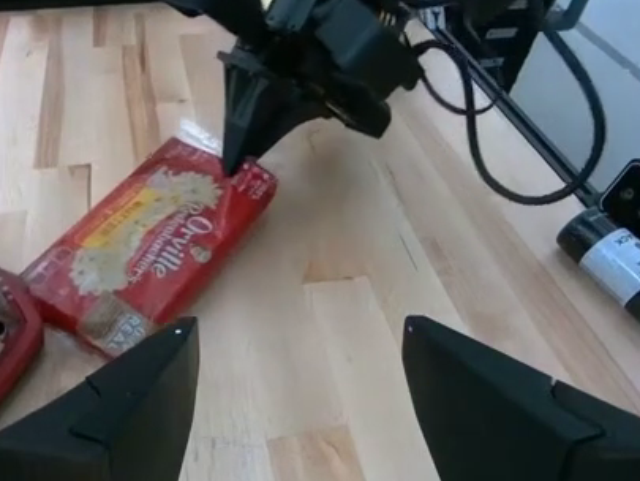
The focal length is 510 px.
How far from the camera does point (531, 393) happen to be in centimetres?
7.4

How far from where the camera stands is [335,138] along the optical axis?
0.430m

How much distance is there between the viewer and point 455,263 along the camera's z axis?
353 mm

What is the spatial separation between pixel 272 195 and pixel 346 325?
10.2cm

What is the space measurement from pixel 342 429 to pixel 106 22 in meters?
0.481

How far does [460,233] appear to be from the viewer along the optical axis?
373 millimetres

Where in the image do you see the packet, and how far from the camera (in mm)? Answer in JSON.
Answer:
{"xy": [150, 241], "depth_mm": 300}

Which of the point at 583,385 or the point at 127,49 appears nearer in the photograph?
the point at 583,385

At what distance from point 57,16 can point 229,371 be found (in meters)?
0.462

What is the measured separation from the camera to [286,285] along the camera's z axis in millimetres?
323

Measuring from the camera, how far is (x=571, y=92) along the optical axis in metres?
2.330

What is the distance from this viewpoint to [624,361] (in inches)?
12.48

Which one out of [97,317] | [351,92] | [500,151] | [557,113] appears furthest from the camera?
[557,113]

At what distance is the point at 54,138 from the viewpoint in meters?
0.391

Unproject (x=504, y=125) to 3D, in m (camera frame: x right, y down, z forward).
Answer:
(0.160, -0.100, 0.471)

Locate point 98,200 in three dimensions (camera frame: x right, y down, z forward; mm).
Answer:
(-159, -29, 351)

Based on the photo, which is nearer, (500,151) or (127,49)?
(500,151)

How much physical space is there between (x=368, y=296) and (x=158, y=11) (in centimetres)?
42.1
